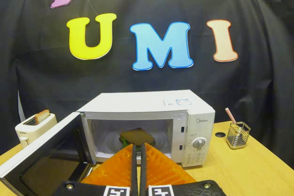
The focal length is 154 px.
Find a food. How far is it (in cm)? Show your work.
Pixel: (137, 137)
Edges: (119, 137), (152, 136)
Size in pixels = √((152 - 119)² + (137 - 136)²) = 33 px
True size ≈ 12.4 cm
Depth = focal length · true size / size in pixels = 154 · 12.4 / 33 = 57.9 cm
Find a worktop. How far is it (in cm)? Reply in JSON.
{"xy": [248, 173], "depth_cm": 31.5}
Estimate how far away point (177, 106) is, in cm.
44.0
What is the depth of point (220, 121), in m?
0.824
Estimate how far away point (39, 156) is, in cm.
21.0
